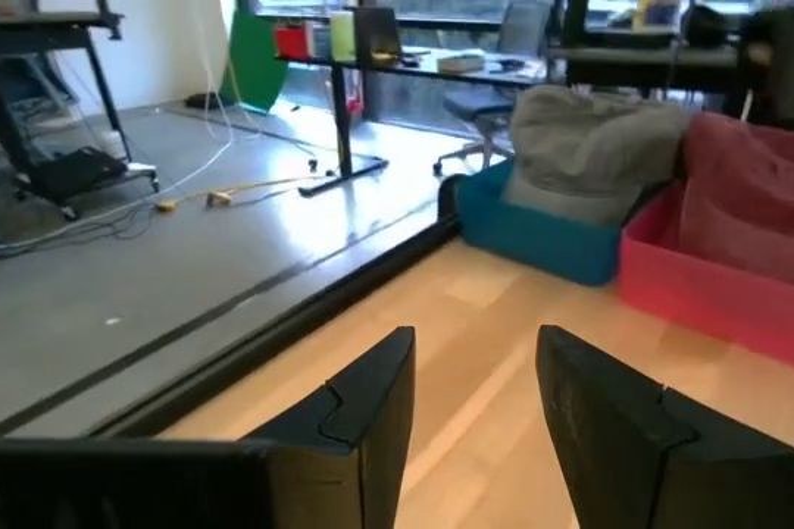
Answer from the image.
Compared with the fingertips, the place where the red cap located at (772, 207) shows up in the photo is higher.
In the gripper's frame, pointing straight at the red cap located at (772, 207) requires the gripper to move down.
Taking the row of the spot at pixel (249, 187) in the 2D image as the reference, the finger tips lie below it.
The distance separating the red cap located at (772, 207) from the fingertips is 43.4 cm.
